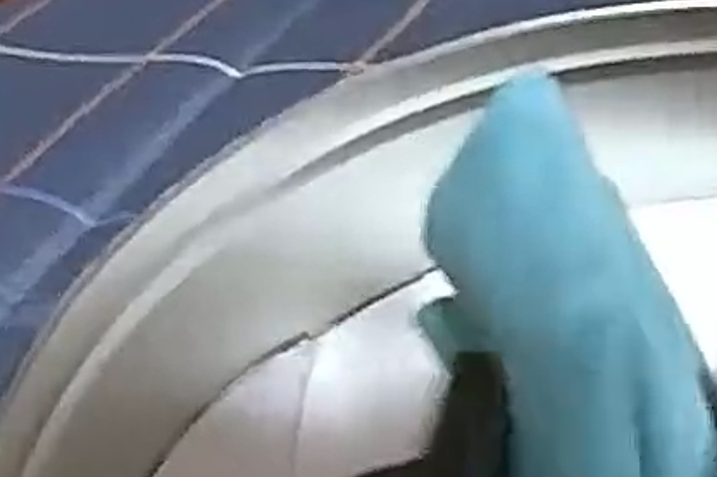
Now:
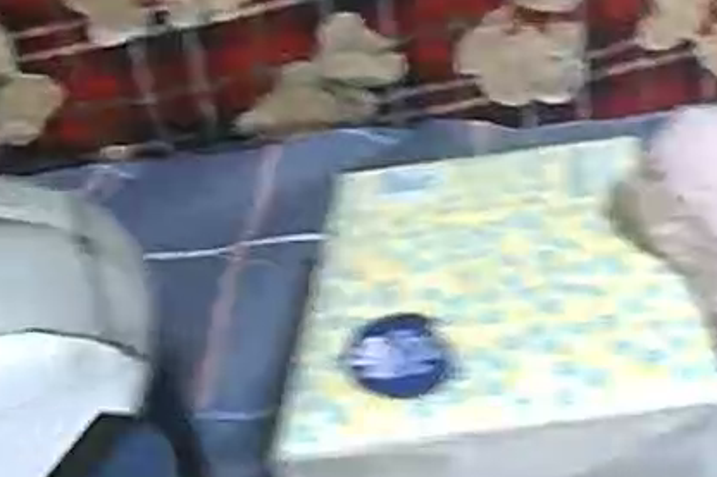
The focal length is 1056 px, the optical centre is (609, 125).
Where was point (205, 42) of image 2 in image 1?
out of view
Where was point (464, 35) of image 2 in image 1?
out of view
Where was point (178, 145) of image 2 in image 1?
out of view
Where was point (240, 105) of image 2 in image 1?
out of view
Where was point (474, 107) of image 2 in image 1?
out of view
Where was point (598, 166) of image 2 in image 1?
out of view
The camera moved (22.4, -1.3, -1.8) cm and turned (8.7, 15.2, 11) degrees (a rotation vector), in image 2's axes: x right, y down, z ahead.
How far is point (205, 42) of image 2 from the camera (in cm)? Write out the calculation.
Match in image 1: out of view, so can't triangulate
Depth ≈ 41.6 cm
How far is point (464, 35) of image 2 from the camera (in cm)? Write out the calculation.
Match in image 1: out of view, so can't triangulate
Depth ≈ 44.7 cm
